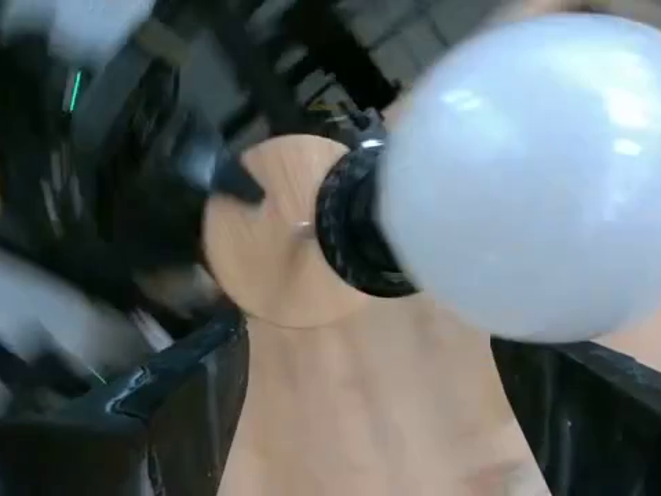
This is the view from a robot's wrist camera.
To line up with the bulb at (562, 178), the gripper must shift right.
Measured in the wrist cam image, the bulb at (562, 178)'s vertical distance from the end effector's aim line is 0.042m up.
